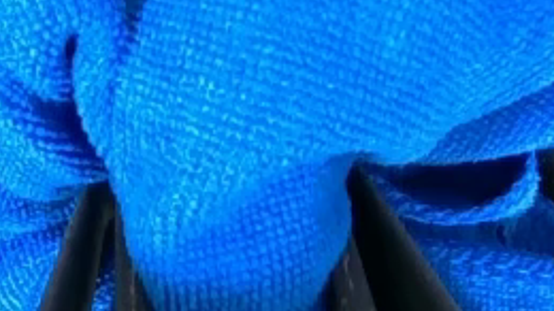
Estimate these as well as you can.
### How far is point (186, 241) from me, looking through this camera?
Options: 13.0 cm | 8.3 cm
8.3 cm

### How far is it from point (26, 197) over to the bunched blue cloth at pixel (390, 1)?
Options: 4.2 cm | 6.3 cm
6.3 cm

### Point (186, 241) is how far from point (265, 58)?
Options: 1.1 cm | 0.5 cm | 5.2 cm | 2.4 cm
2.4 cm

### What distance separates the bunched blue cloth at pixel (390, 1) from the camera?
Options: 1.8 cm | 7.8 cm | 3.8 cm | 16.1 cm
7.8 cm

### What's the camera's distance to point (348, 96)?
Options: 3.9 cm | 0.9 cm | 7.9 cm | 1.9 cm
7.9 cm

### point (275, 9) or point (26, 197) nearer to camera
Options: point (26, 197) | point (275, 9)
point (275, 9)

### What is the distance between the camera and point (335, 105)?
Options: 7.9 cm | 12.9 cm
7.9 cm

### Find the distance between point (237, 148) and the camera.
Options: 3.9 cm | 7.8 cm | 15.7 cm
7.8 cm

